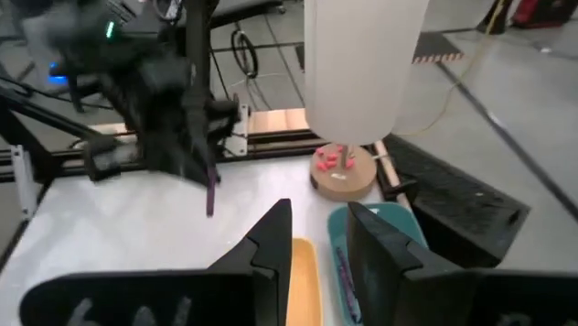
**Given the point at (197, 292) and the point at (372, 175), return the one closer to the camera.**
The point at (197, 292).

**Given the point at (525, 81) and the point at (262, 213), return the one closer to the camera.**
The point at (262, 213).

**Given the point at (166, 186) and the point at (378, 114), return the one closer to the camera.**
The point at (378, 114).

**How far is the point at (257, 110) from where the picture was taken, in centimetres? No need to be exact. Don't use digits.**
Two hundred eighteen centimetres.

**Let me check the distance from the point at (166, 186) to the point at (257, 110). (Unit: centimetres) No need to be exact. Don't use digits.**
One hundred fifty-nine centimetres.

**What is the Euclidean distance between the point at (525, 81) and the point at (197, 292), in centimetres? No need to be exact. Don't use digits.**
Three hundred eighteen centimetres.

